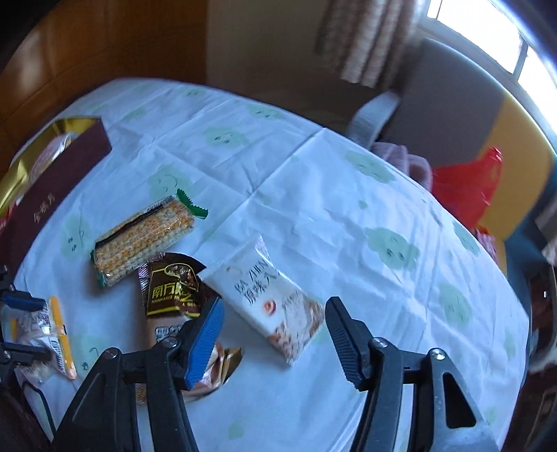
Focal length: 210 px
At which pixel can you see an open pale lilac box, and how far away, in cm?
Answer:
The camera can't see the open pale lilac box from here.
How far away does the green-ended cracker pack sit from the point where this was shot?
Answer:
~13.9 cm.
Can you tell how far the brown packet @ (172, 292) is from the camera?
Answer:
~12.1 cm.
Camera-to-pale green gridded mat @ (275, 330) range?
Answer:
I don't see any pale green gridded mat in this image.
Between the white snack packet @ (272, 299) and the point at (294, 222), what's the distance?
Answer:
~8.3 cm.
